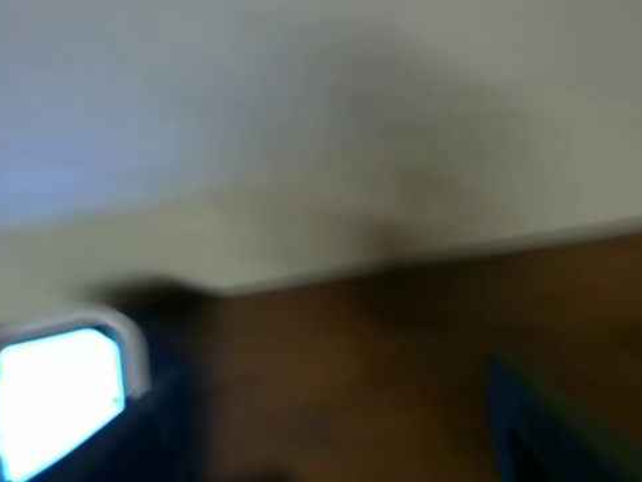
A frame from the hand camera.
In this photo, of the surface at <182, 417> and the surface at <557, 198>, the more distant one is the surface at <557, 198>.
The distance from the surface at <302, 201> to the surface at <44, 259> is 15.8 centimetres.
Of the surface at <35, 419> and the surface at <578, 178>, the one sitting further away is the surface at <578, 178>.
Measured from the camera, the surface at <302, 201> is 24.8 centimetres away.
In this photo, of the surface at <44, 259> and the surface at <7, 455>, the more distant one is the surface at <44, 259>.
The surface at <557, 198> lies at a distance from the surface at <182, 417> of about 26.2 centimetres.
